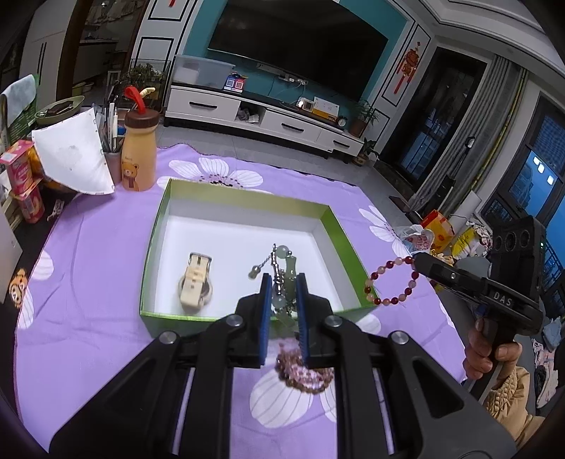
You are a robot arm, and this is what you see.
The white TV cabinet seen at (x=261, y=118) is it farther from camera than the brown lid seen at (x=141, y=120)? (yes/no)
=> Yes.
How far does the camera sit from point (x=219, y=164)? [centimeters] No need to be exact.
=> 50 centimeters.
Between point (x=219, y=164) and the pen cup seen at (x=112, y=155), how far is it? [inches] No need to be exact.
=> 11 inches.
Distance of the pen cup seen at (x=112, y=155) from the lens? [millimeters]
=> 279 millimeters.
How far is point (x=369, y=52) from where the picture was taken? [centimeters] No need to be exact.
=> 164 centimeters.
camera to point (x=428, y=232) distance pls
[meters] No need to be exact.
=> 1.10 meters.
